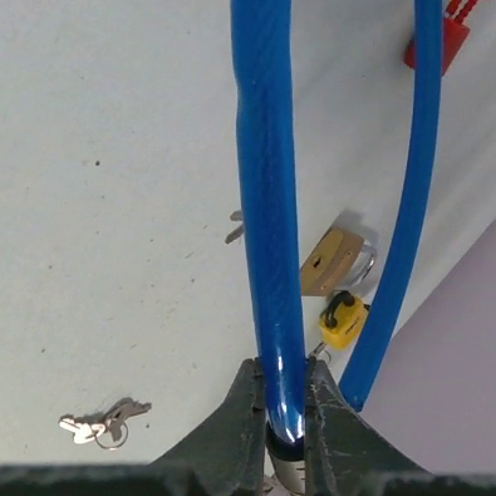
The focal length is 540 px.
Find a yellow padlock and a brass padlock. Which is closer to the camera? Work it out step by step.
Yellow padlock: at (344, 314), depth ~ 49.2 cm
Brass padlock: at (337, 251), depth ~ 39.4 cm
Depths: 39.4 < 49.2
Closer: brass padlock
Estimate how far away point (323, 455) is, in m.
0.082
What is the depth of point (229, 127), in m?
0.239
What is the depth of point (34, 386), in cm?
25.6
